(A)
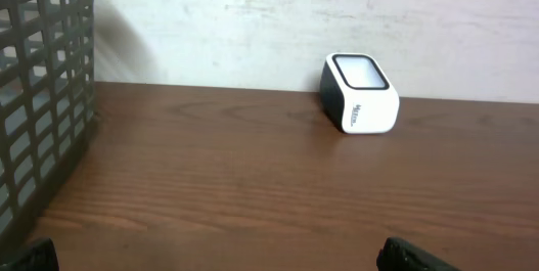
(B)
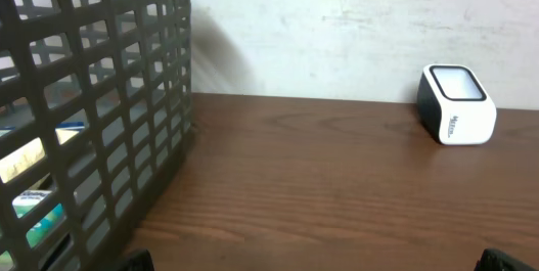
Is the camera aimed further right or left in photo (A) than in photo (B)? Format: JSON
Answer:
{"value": "right"}
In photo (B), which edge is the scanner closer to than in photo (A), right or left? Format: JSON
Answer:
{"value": "right"}
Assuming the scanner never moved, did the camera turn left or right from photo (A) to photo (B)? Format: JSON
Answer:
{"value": "left"}
